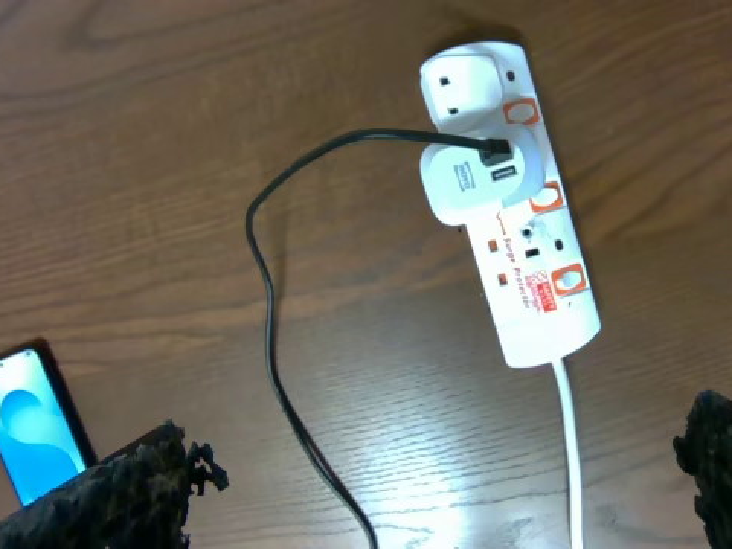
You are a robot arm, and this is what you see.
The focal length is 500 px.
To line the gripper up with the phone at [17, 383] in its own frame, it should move 31.9 centimetres to the left and 17.1 centimetres down.
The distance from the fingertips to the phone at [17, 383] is 43.6 centimetres.
